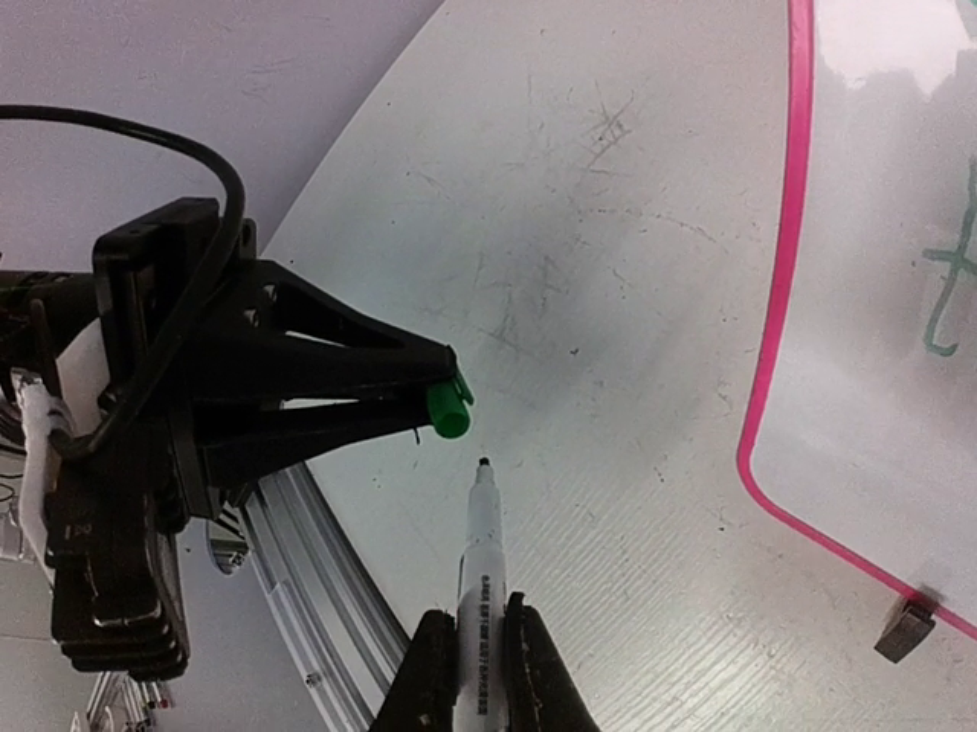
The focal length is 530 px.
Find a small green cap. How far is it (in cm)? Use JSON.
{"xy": [449, 415], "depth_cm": 15.6}
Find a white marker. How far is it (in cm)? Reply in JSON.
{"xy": [483, 709], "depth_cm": 7.3}
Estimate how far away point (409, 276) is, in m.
0.404
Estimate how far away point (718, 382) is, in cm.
23.9
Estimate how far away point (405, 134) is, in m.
0.473
